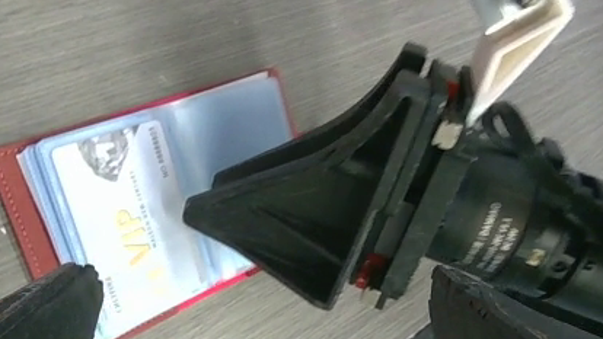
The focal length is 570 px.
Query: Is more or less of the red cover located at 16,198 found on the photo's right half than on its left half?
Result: less
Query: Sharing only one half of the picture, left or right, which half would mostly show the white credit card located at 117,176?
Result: left
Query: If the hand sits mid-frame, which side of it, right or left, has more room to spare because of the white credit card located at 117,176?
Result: right
